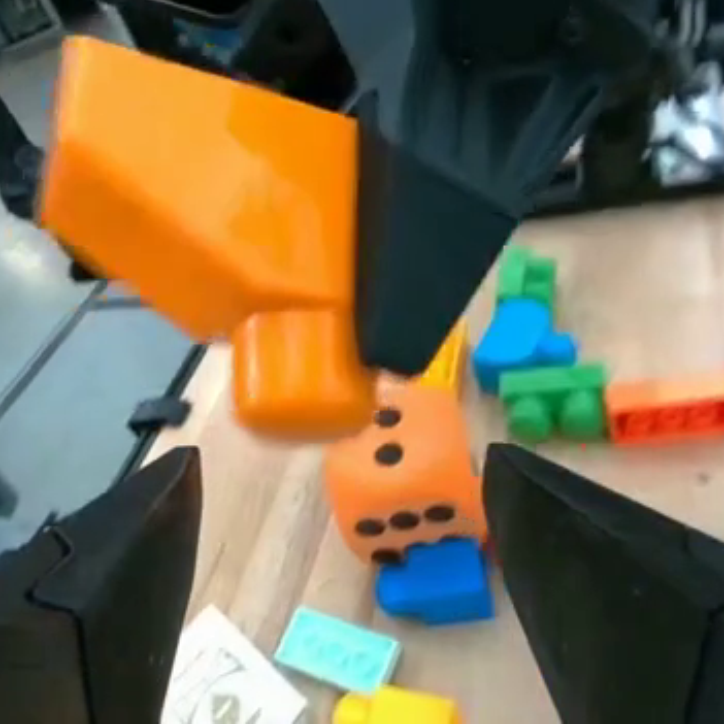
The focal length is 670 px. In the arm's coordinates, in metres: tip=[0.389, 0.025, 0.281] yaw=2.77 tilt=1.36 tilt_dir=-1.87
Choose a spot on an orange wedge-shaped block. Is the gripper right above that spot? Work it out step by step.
Orange wedge-shaped block: at (201, 168)
Where the gripper would land: (339, 468)
Offset right in the image ~ -0.006 m
Offset up in the image ~ 0.018 m
Image right, in the arm's axes = (cos(yaw), sin(yaw)) = (cos(2.77), sin(2.77)) = (-0.932, 0.363)
Image up, in the arm's axes = (-sin(yaw), cos(yaw)) = (-0.363, -0.932)
Move = offset right * image right + offset up * image up = -0.006 * (-0.932, 0.363) + 0.018 * (-0.363, -0.932) = (-0.001, -0.019) m
Target = tip + move = (0.389, 0.025) + (-0.001, -0.019) = (0.388, 0.006) m
Length of the move = sqrt((-0.001)**2 + (-0.019)**2) = 0.019 m
Lined up (within 0.02 m)? 0.019 < 0.02, so yes
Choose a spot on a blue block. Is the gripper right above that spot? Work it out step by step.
Blue block: at (434, 588)
Where the gripper would land: (339, 468)
Offset right in the image ~ -0.006 m (measured parallel to the ground, though from here the point appears right of the landing spot)
Offset up in the image ~ 0.142 m (measured parallel to the ground, though from here the point appears below the landing spot)
Image right, in the arm's axes = (cos(yaw), sin(yaw)) = (cos(2.77), sin(2.77)) = (-0.932, 0.363)
Image up, in the arm's axes = (-sin(yaw), cos(yaw)) = (-0.363, -0.932)
Move = offset right * image right + offset up * image up = -0.006 * (-0.932, 0.363) + 0.142 * (-0.363, -0.932) = (-0.046, -0.135) m
Target = tip + move = (0.389, 0.025) + (-0.046, -0.135) = (0.343, -0.110) m
Length of the move = sqrt((-0.046)**2 + (-0.135)**2) = 0.143 m
Lined up (within 0.02 m)? 0.143 >= 0.02, so no
